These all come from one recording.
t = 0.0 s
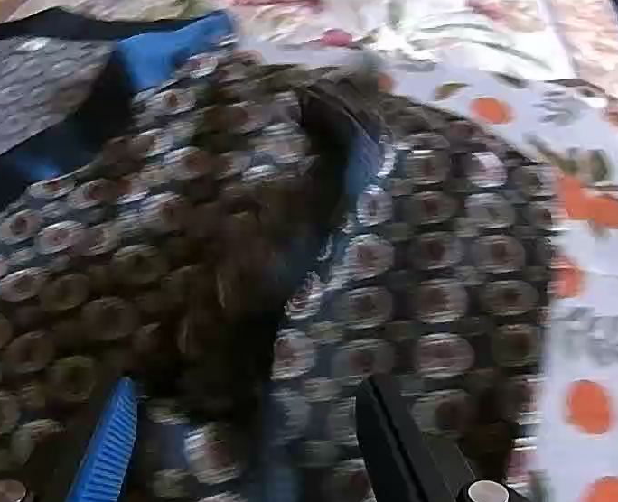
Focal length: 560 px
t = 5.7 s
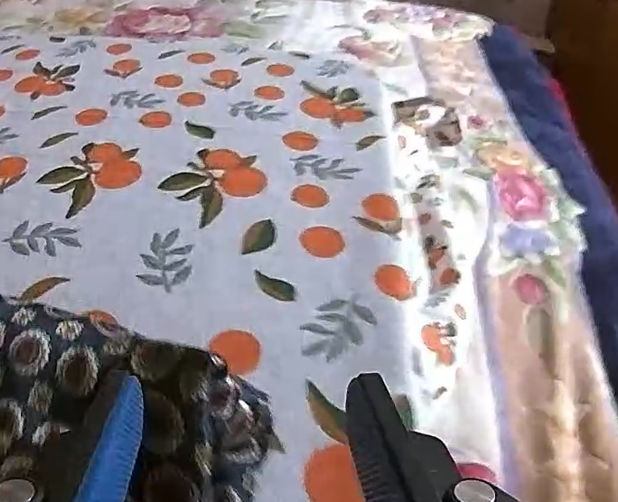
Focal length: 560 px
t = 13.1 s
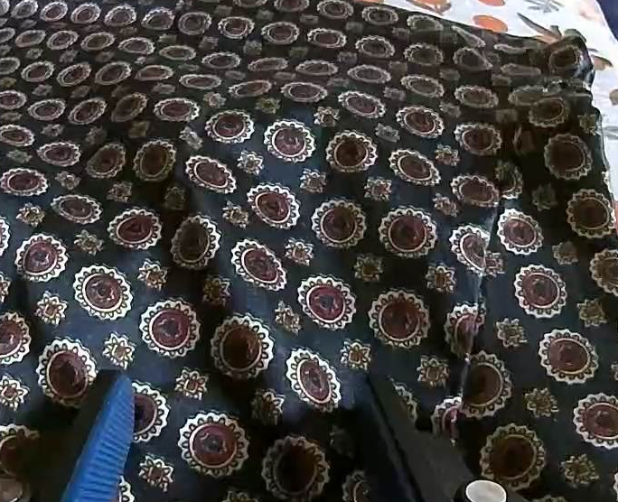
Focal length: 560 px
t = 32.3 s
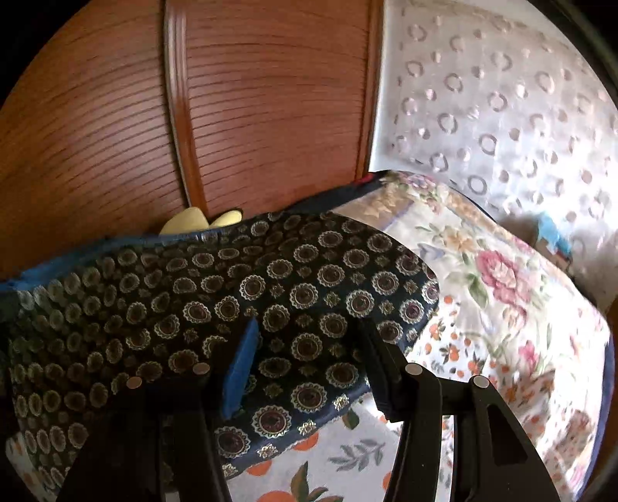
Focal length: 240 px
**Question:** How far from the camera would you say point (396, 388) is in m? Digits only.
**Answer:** 0.066

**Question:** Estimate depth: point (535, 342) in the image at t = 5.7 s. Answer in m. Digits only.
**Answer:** 0.594

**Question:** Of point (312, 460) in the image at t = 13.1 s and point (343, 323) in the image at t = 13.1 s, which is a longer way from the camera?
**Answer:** point (343, 323) in the image at t = 13.1 s

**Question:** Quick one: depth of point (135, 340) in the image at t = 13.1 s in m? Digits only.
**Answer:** 0.126

